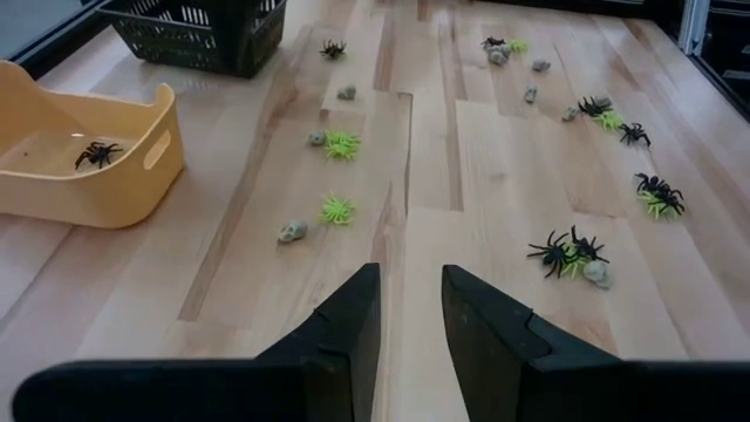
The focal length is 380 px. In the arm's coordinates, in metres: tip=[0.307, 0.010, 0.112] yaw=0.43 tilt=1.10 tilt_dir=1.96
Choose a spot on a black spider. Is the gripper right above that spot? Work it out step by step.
Black spider: pixel (99, 152)
Spot straight below the gripper: (381, 407)
Error right in the image ≈ -0.221 m
Error up in the image ≈ 0.172 m
Image right, in the arm's axes = (cos(yaw), sin(yaw)) = (cos(0.43), sin(0.43)) = (0.909, 0.417)
Image up, in the arm's axes = (-sin(yaw), cos(yaw)) = (-0.417, 0.909)
Move = error right · image right + error up · image up = -0.221 · (0.909, 0.417) + 0.172 · (-0.417, 0.909) = (-0.273, 0.064) m
Target = tip + move = (0.307, 0.010) + (-0.273, 0.064) = (0.034, 0.074) m
Distance to move = √((-0.273)² + 0.064²) = 0.280 m
Lined up (within 0.02 m)? 0.280 ≥ 0.02, so no
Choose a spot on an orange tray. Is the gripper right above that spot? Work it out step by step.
Orange tray: pixel (142, 176)
Spot straight below the gripper: (381, 407)
Error right in the image ≈ -0.155 m
Error up in the image ≈ 0.120 m
Image right, in the arm's axes = (cos(yaw), sin(yaw)) = (cos(0.43), sin(0.43)) = (0.909, 0.417)
Image up, in the arm's axes = (-sin(yaw), cos(yaw)) = (-0.417, 0.909)
Move = error right · image right + error up · image up = -0.155 · (0.909, 0.417) + 0.120 · (-0.417, 0.909) = (-0.191, 0.044) m
Target = tip + move = (0.307, 0.010) + (-0.191, 0.044) = (0.116, 0.054) m
Distance to move = √((-0.191)² + 0.044²) = 0.196 m
Lined up (within 0.02 m)? 0.196 ≥ 0.02, so no
